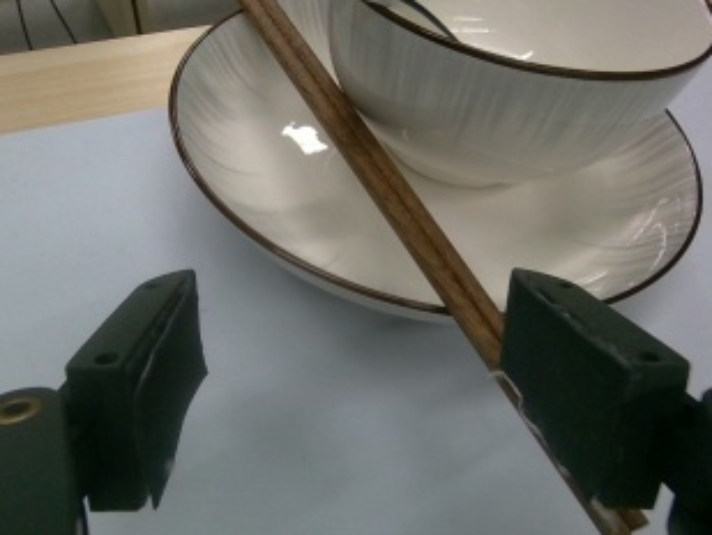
What's the distance from my viewpoint to the chopsticks at (392, 192) (centimetres)? No need to be exact. Answer in JSON. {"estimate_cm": 14}
How far off is the chopsticks at (392, 192) from point (588, 26) (centimetres)? No need to be exact. Answer in JSON. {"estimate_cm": 11}
Estimate the distance from the camera to point (130, 287). (Unit: centimetres) No need to be exact. Answer in JSON. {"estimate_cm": 15}
